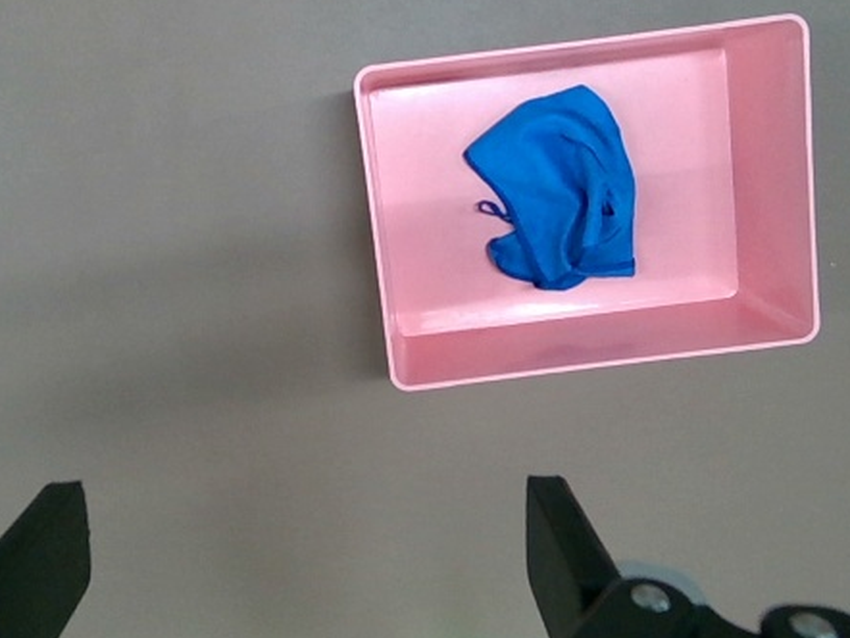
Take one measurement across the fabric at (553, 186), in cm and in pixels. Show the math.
Physical span ≈ 15.9 cm
Edges: (532, 101), (578, 285)
Span in pixels = √((578 − 532)² + (285 − 101)²) = 190 px
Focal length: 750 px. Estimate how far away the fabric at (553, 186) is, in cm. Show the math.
Distance = focal length × physical span / span in pixels = 750 × 15.9 / 190 = 62.8 cm
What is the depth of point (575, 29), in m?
0.607
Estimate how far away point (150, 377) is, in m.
0.661
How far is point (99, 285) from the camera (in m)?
0.648
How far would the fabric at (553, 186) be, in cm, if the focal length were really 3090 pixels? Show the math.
Distance = focal length × physical span / span in pixels = 3090 × 15.9 / 190 = 258.6 cm
